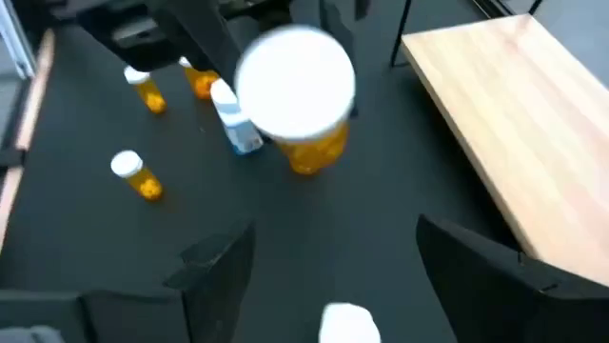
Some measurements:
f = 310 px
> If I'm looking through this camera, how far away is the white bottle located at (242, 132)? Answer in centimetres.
34.3 centimeters
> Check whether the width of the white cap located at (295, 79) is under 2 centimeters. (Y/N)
N
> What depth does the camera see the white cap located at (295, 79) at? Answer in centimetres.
12.0 centimeters
